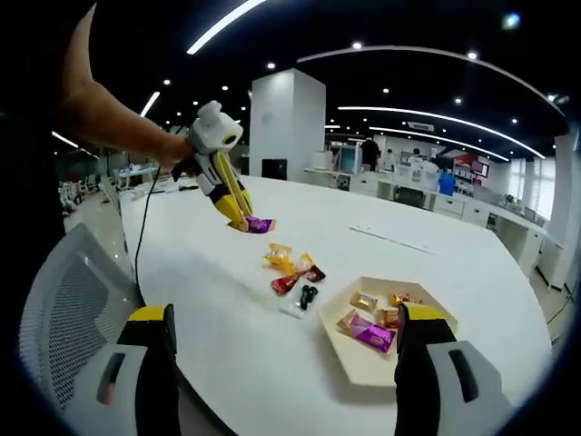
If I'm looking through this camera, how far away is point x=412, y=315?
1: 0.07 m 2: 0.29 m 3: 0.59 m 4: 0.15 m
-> 1
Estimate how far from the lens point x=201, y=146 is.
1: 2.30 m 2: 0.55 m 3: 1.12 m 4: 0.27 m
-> 4
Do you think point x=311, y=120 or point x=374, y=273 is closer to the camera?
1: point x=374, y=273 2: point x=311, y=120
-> 1
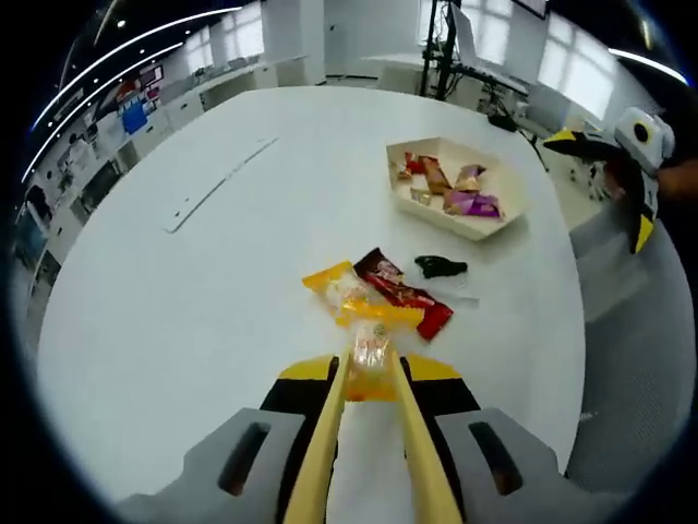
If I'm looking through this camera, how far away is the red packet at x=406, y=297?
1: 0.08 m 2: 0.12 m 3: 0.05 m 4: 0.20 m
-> 4
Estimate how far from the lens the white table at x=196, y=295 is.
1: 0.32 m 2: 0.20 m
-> 2
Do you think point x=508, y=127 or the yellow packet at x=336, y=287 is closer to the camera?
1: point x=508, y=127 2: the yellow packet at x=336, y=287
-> 2
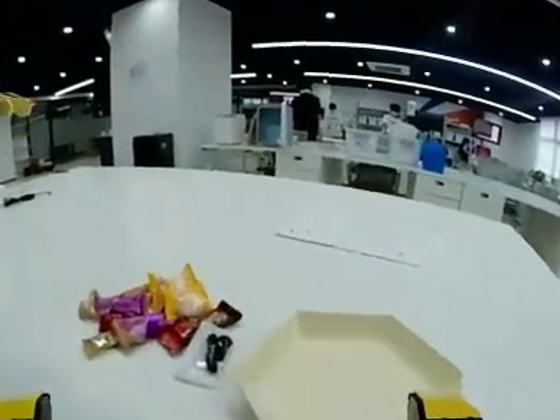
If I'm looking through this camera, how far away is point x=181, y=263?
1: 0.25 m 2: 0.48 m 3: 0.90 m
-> 2
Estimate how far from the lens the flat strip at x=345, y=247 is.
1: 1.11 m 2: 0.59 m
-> 2
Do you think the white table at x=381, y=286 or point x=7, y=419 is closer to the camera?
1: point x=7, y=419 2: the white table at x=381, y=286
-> 1
